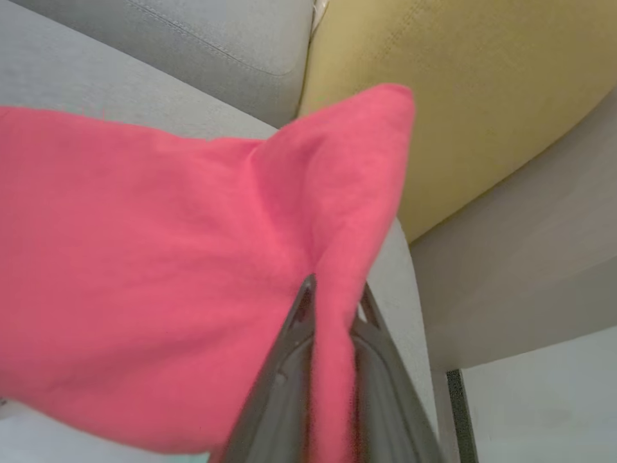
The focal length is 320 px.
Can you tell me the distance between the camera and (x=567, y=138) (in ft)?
1.349

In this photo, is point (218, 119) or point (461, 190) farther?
point (461, 190)

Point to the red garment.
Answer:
(130, 270)

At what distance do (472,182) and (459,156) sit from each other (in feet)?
0.197

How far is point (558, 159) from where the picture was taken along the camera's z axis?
41.5 cm

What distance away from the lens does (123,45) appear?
41.5cm

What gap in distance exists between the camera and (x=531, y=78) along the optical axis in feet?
1.148

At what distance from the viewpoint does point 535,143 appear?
1.347 ft

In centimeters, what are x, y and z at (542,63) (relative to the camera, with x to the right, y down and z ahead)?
(25.7, -18.6, 33.9)

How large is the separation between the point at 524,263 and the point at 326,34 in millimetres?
493

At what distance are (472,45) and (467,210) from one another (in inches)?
10.77

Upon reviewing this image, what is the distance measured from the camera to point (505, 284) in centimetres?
42.7

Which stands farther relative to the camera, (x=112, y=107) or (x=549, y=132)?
(x=549, y=132)

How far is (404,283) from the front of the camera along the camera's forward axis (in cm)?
35.1

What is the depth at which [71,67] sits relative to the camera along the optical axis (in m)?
0.270

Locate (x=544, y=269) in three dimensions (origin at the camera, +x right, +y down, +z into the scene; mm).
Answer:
(307, 49, 385)

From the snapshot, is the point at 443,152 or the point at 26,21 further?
the point at 443,152

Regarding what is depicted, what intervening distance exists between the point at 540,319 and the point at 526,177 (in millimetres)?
216
